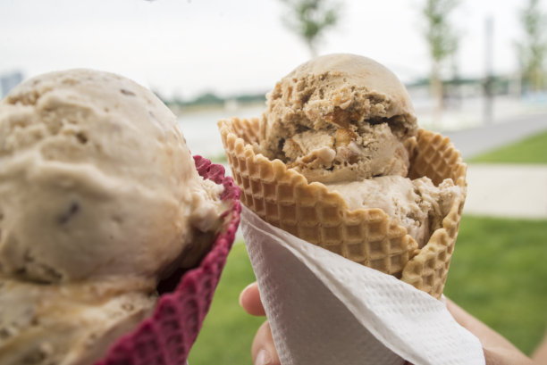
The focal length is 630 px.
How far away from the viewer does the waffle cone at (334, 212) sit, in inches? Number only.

8.0

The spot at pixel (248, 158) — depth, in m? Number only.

0.217

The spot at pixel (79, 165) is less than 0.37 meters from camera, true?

yes

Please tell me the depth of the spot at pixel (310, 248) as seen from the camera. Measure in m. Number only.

0.203

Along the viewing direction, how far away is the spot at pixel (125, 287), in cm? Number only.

16.6

